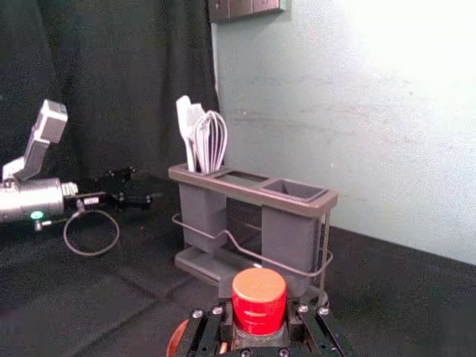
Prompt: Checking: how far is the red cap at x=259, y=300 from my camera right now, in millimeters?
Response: approx. 121 mm

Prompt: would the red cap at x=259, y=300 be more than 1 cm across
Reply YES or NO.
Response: YES

